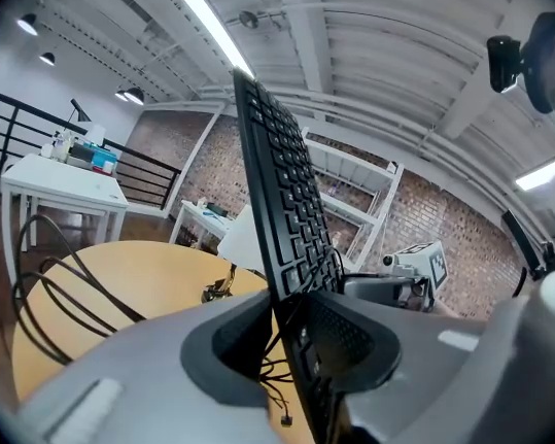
1. Distance of the spot at pixel (164, 135) from the lens?
approx. 3.35 metres
2. Distance of the spot at pixel (172, 225) from the lens?
approx. 2.70 metres
3. Distance of the spot at pixel (371, 178) from the lens?
approx. 1.41 metres
4. Distance of the spot at pixel (377, 262) from the lens?
approx. 1.65 metres
5. Distance of the spot at pixel (142, 223) from the lens?
approx. 2.12 metres
